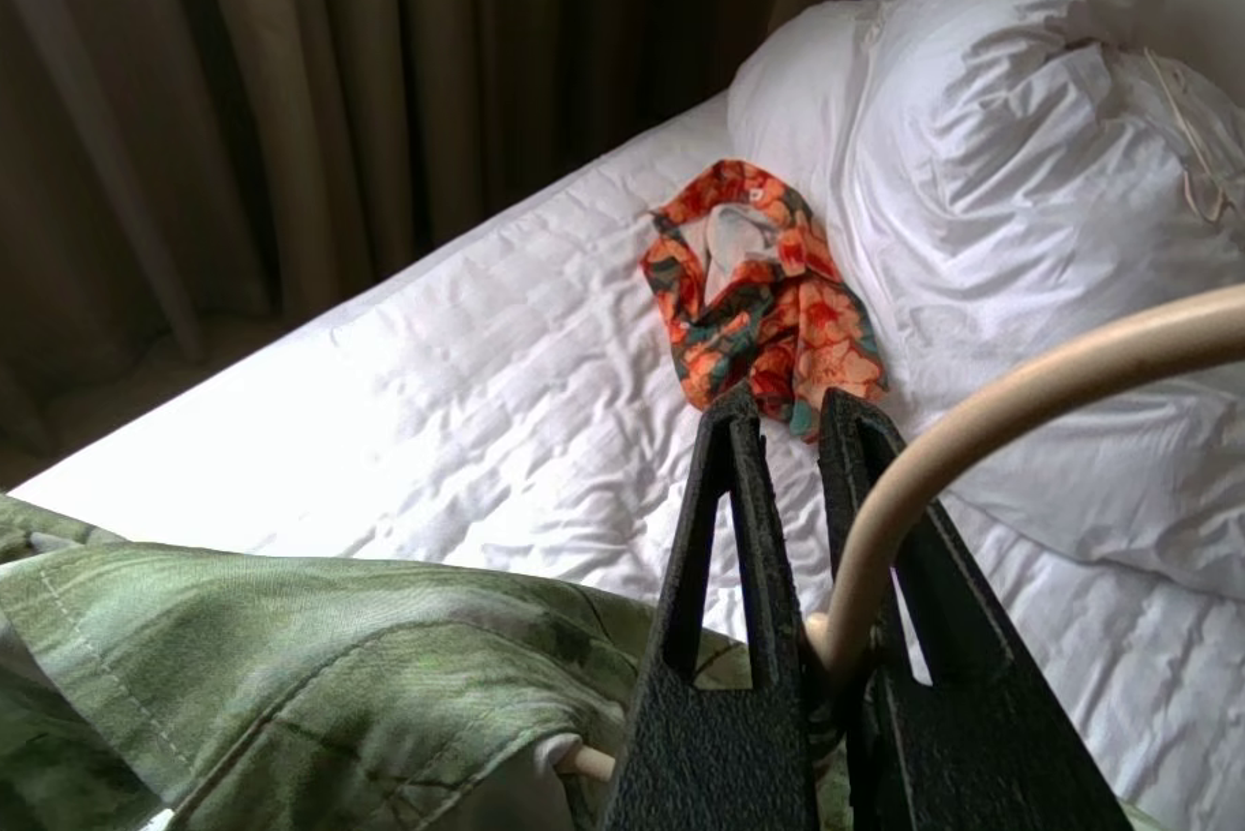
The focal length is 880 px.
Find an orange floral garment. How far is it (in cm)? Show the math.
Pixel: (782, 334)
Edge pixels: (672, 349), (833, 265)
Apparent size = √((833 − 672)² + (349 − 265)²) = 182 px
True size ≈ 22.5 cm
Depth = focal length × true size ÷ apparent size = 880 × 22.5 ÷ 182 = 108.8 cm
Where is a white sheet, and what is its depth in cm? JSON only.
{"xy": [454, 427], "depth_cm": 98.1}
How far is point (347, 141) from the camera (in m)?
1.62
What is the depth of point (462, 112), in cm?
169.7
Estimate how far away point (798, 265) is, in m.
1.07
